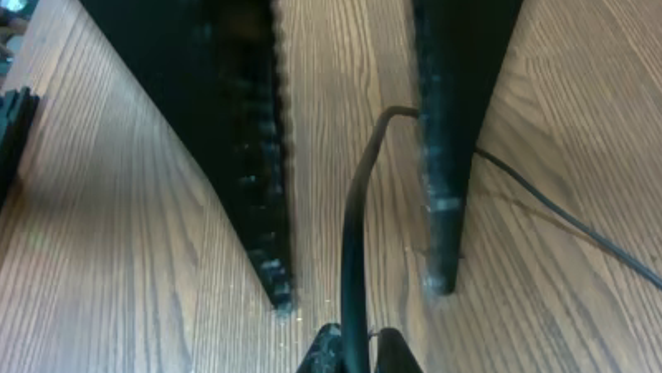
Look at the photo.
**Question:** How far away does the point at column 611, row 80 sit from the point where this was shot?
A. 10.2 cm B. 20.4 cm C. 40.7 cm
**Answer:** C.

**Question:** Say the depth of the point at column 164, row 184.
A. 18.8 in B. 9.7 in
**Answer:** A.

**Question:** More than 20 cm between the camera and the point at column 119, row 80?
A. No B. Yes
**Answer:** B.

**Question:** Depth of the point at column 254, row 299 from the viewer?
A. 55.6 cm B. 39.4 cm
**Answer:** B.

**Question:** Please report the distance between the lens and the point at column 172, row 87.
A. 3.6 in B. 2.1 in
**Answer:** A.

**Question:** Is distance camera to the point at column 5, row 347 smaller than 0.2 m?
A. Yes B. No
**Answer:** B.

